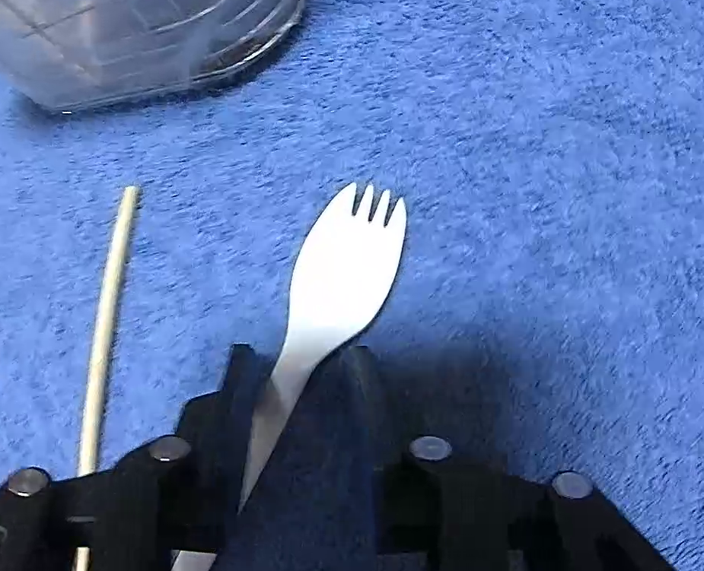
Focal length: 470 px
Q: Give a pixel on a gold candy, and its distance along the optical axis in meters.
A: Not found.
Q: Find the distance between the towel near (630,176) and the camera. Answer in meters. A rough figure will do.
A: 0.13
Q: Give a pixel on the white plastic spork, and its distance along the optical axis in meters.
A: (333,283), 0.13 m
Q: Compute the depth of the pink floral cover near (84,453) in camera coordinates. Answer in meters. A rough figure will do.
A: Not in this picture.
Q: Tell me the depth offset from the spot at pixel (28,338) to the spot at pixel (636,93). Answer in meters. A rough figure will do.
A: -0.02
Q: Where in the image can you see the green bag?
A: Not visible.
